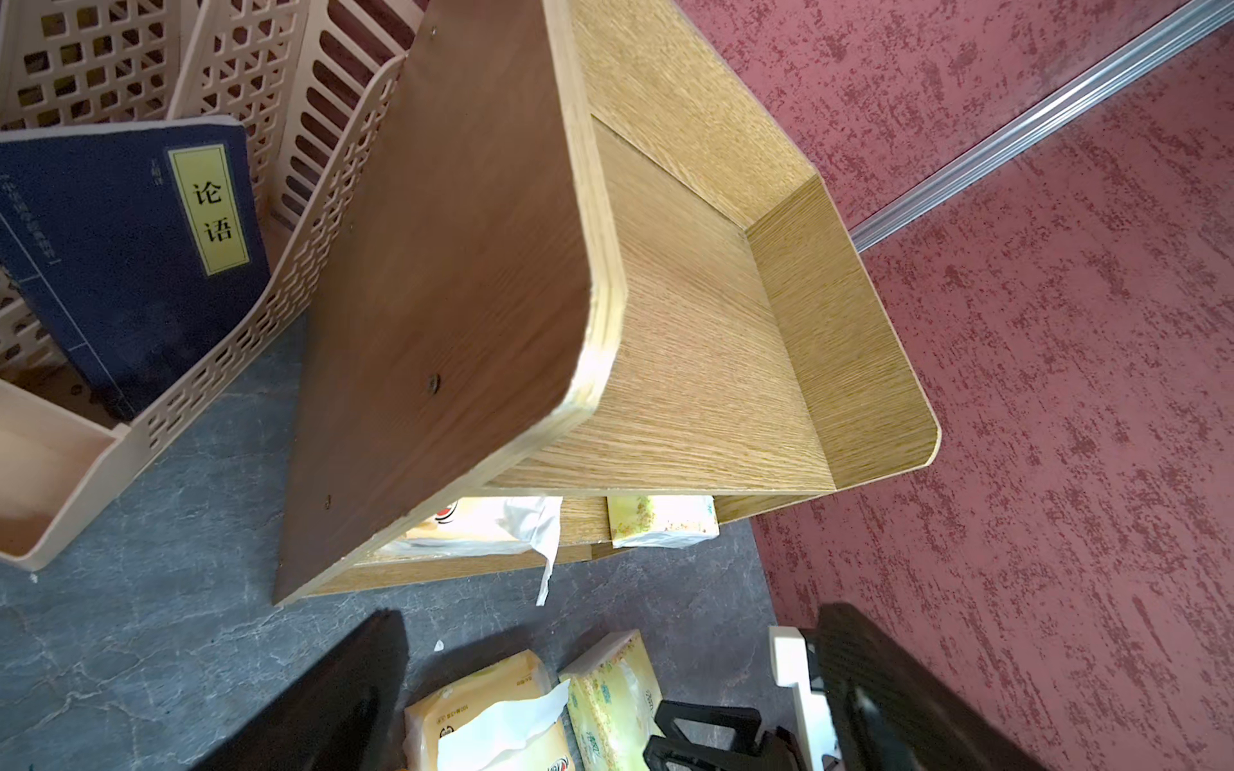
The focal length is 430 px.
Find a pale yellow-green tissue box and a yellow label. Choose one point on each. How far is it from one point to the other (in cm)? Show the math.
Pale yellow-green tissue box: at (648, 520), depth: about 33.4 cm
Yellow label: at (199, 164), depth: about 28.3 cm
Offset across the image: about 37.9 cm
Depth offset = 33.4 - 28.3 = 5.1 cm
Straight-line distance = sqrt(offset across the image^2 + depth offset^2) = sqrt(37.9^2 + 5.1^2) = 38.2 cm
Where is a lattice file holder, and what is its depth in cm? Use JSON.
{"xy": [293, 65], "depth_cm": 33.1}
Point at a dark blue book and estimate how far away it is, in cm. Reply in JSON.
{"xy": [130, 236], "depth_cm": 27.2}
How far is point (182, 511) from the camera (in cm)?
32.3
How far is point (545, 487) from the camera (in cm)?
15.9
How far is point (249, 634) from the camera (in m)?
0.322
